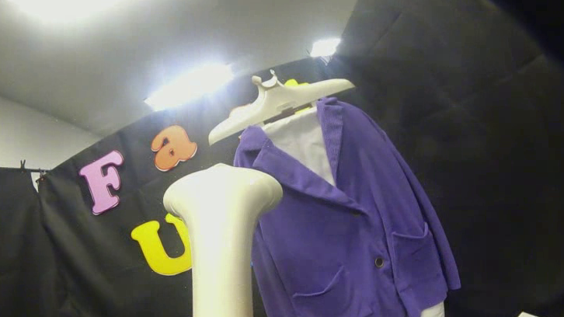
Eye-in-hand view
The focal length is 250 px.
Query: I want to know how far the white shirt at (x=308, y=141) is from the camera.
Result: Depth: 562 mm.
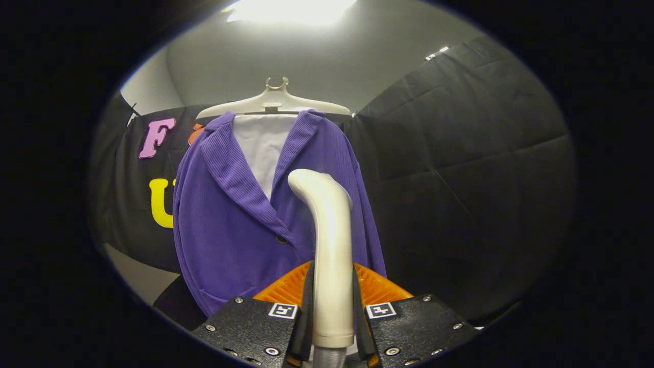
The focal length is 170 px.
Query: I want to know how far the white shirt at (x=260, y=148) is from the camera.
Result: Depth: 284 mm.
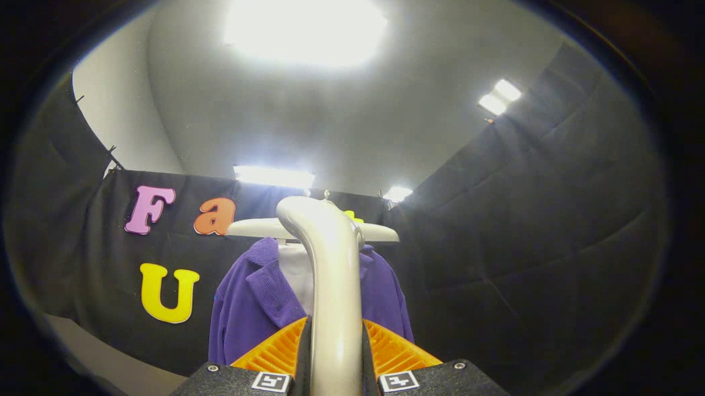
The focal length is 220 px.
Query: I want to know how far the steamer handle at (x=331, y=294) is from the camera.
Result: Depth: 115 mm.
